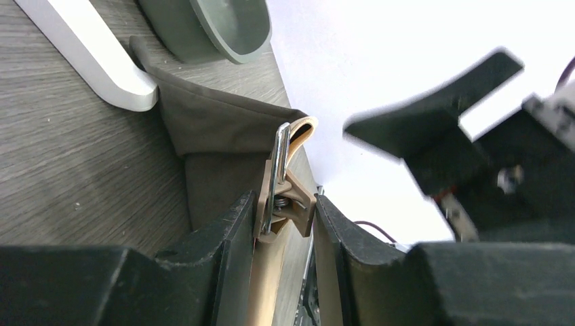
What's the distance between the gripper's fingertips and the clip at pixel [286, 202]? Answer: 4 millimeters.
